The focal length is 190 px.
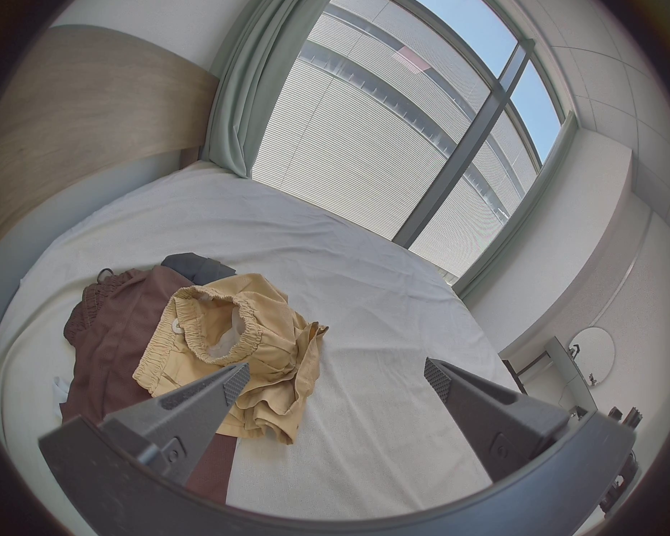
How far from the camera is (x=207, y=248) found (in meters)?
0.412

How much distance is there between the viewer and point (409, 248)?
1.545 m

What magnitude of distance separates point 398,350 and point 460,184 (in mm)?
1444

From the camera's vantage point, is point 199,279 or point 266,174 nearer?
point 199,279

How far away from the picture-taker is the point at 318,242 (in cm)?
76.9

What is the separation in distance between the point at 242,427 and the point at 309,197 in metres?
1.247

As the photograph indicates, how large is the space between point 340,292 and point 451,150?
1.488 metres

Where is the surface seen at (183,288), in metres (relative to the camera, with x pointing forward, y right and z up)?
(0.237, -0.233, -0.031)

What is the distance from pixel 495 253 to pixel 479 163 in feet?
3.100

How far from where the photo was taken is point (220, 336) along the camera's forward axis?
0.247 meters

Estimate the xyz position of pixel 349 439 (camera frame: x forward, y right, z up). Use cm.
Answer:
(25.2, 2.5, -30.1)

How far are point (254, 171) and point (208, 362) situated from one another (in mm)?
1156

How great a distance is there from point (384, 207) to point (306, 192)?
2.012ft

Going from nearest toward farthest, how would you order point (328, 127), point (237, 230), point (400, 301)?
point (237, 230), point (400, 301), point (328, 127)

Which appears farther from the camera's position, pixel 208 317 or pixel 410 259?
pixel 410 259

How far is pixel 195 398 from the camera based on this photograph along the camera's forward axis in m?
0.047

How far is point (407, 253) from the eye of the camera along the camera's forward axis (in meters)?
1.422

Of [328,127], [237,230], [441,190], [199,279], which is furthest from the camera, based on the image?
[441,190]

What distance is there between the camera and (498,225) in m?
1.543

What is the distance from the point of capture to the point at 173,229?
1.282 feet

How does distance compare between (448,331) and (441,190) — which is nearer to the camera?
(448,331)

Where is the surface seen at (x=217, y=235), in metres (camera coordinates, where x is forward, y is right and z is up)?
(0.469, -0.333, 0.093)

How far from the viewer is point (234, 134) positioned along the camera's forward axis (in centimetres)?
76.8
